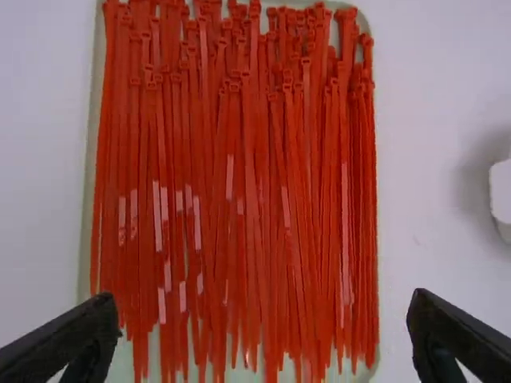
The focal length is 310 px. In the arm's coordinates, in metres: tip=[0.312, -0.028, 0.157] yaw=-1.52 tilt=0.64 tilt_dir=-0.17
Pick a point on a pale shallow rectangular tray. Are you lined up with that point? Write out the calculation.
Pale shallow rectangular tray: pixel (121, 369)
Spot straight below the gripper: (229, 267)
Error right in the image ≈ -0.086 m
Error up in the image ≈ -0.081 m
Image right, in the arm's axes = (cos(yaw), sin(yaw)) = (cos(-1.52), sin(-1.52)) = (0.051, -0.999)
Image up, in the arm's axes = (-sin(yaw), cos(yaw)) = (0.999, 0.051)
Move = error right × image right + error up × image up = -0.086 × (0.051, -0.999) + (-0.081) × (0.999, 0.051) = (-0.085, 0.082) m
Target = tip + move = (0.312, -0.028) + (-0.085, 0.082) = (0.227, 0.054) m
Length of the move = √((-0.085)² + 0.082²) = 0.118 m
Lined up (within 0.02 m)? 0.118 ≥ 0.02, so no
